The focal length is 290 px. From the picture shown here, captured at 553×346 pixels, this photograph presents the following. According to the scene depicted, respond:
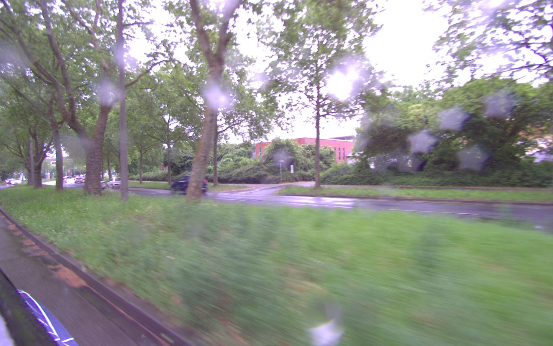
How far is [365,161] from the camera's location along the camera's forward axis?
92.4 feet

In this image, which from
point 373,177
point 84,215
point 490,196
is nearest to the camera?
point 84,215

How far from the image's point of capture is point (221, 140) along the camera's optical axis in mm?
33540

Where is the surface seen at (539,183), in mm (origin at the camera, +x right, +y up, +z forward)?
(15975, -664, 17184)

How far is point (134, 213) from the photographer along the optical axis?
843 cm

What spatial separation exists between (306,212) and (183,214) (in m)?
3.22

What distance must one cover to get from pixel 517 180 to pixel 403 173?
8.56 metres

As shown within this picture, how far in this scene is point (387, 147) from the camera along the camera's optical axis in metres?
23.6

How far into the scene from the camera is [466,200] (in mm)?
13727

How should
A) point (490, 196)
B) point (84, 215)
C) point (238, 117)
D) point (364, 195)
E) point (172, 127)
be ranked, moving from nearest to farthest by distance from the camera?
point (84, 215)
point (490, 196)
point (364, 195)
point (238, 117)
point (172, 127)

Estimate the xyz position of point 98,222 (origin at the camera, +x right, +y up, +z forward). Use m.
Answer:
(-4.22, -1.20, 7.00)

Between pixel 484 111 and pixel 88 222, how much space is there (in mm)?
22263

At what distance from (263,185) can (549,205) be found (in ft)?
75.8

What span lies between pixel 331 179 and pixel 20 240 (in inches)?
893

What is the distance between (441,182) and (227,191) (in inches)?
679

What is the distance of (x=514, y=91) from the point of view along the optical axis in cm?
1668

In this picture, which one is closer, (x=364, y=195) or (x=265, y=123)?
(x=364, y=195)

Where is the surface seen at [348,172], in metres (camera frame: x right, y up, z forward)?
(7.21, -0.03, 27.25)

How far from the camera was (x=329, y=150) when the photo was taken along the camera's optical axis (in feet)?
136

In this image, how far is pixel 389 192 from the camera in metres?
16.6

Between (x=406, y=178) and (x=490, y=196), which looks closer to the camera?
(x=490, y=196)

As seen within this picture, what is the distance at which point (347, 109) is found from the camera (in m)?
20.8

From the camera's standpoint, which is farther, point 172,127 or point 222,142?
point 172,127
